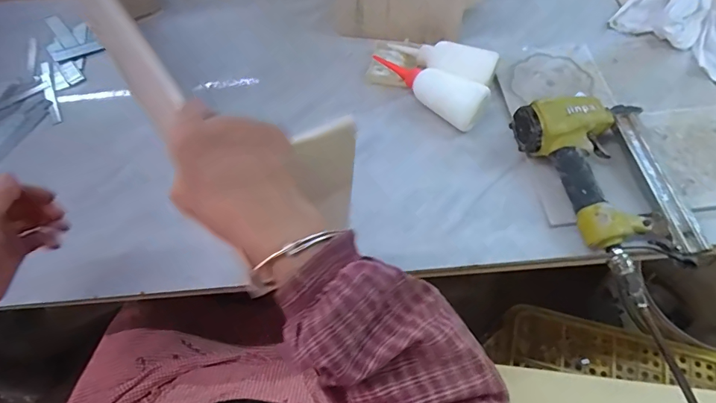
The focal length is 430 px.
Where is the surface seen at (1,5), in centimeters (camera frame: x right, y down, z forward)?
(-64.1, -35.2, 77.5)

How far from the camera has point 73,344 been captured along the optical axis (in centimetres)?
112.9

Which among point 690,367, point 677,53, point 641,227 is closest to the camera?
point 641,227

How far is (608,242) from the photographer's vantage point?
486 millimetres

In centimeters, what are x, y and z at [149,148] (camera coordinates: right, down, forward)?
(-30.2, -7.7, 62.5)

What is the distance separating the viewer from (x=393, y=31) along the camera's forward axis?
0.706 m

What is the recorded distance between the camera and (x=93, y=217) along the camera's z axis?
0.580m

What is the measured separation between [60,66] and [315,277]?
2.336ft

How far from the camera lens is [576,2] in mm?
741

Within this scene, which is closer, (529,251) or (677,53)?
(529,251)

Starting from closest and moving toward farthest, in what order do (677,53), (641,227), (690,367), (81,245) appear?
(641,227), (81,245), (677,53), (690,367)

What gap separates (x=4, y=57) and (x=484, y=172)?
84.4 cm

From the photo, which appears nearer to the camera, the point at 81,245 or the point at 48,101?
the point at 81,245

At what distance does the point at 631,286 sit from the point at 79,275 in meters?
0.641

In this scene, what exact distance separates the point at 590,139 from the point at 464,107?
0.162 meters

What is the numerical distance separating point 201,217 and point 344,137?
12.7cm

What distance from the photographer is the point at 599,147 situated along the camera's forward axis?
54.6 centimetres

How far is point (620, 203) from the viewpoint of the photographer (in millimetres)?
535

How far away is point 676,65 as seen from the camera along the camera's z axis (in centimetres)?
64.2

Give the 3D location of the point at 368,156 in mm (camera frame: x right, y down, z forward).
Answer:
(15, -63, 600)

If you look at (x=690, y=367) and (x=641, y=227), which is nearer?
(x=641, y=227)

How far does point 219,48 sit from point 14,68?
0.361 metres

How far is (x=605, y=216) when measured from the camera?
0.483 meters
